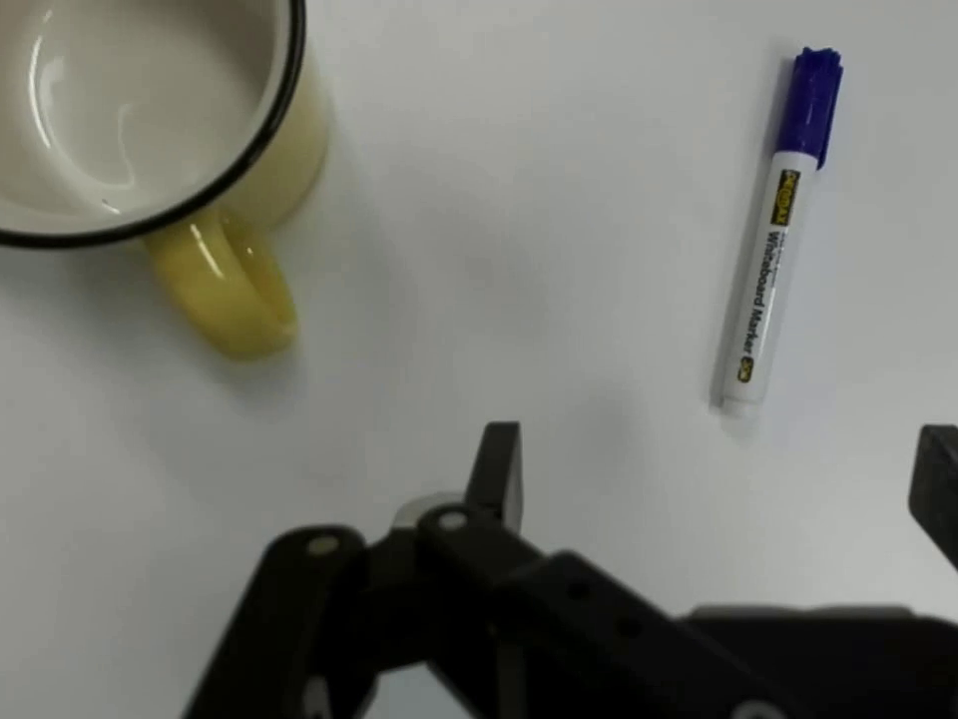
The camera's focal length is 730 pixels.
[INFO] required jaw opening for the blue cap: 17 millimetres
[INFO] the blue cap end-to-end length: 34 millimetres
[INFO] the handle range from camera: 157 millimetres
[INFO] proximity winner the mug vs the blue cap: the mug
